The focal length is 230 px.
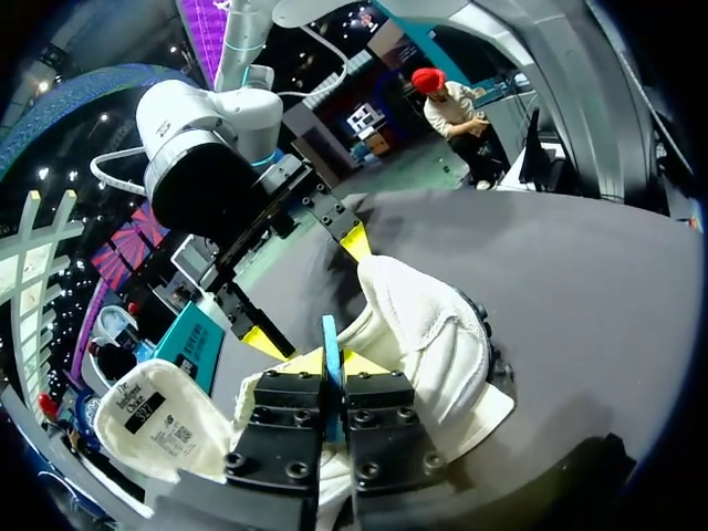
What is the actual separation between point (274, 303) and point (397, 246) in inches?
12.57

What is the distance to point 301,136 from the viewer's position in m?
4.74

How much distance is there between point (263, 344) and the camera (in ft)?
0.52

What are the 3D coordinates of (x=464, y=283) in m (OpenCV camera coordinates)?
(0.114, 0.018, 0.204)

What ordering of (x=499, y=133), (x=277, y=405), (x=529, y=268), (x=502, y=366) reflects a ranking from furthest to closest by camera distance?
1. (x=499, y=133)
2. (x=529, y=268)
3. (x=502, y=366)
4. (x=277, y=405)

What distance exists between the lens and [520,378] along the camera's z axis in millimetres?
106

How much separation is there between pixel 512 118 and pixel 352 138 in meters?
4.95

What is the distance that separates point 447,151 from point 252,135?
3252mm

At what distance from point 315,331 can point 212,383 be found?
0.32 metres

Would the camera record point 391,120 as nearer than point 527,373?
No

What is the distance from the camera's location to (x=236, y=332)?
160 mm

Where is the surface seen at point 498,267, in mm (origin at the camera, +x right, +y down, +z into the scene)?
(144, 2, 185)

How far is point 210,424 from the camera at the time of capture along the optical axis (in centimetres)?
10.2

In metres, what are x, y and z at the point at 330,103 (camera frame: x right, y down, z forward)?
(-0.339, -3.773, 4.535)

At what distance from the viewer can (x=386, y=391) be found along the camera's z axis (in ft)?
0.24

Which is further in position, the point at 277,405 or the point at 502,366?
the point at 502,366

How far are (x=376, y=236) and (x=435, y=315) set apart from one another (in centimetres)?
33.3

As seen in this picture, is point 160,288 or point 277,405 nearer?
point 277,405

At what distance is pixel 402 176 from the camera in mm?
3157

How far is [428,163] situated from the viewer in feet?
9.38

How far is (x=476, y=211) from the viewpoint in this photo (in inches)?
10.45

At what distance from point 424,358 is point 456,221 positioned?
0.805 ft

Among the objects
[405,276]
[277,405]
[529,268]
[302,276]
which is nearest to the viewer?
[277,405]
